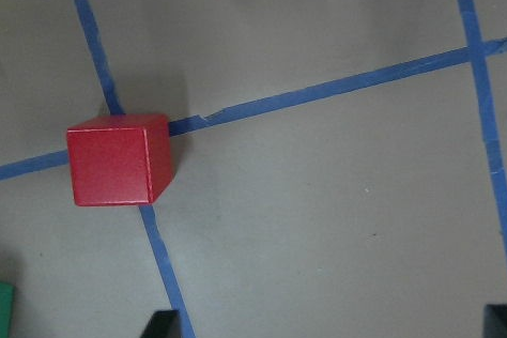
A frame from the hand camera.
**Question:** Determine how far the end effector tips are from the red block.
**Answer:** 0.183 metres

